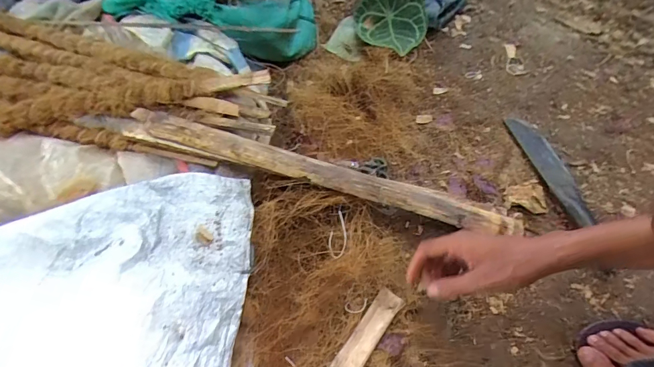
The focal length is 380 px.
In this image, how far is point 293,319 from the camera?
0.565m

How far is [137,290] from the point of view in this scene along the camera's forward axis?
0.465m

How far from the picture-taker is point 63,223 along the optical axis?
0.499 meters

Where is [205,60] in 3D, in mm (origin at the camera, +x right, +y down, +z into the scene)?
(-217, -219, 668)

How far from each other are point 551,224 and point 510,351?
0.232 m

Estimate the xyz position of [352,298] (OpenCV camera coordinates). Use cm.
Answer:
(3.9, 17.8, 58.0)

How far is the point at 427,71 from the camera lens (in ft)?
2.883

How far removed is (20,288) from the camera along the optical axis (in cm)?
47.7

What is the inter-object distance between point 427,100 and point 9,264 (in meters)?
0.779

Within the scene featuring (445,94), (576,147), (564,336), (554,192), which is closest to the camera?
(564,336)

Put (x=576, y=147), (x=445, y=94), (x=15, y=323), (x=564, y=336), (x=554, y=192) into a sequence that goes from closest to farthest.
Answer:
1. (x=15, y=323)
2. (x=564, y=336)
3. (x=554, y=192)
4. (x=576, y=147)
5. (x=445, y=94)

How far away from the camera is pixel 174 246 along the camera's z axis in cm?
53.6

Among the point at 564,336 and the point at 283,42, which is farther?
the point at 283,42

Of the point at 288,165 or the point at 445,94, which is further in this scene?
the point at 445,94

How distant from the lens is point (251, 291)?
0.570m

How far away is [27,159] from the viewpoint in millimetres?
584

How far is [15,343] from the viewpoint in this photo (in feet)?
1.435

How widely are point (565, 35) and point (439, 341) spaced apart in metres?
0.799

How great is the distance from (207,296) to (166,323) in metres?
0.058

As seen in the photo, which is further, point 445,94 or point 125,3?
point 445,94

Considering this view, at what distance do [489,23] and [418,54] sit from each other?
0.750 feet

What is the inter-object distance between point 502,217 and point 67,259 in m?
0.653

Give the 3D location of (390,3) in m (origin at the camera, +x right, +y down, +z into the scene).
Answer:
(0.155, -0.440, 0.917)
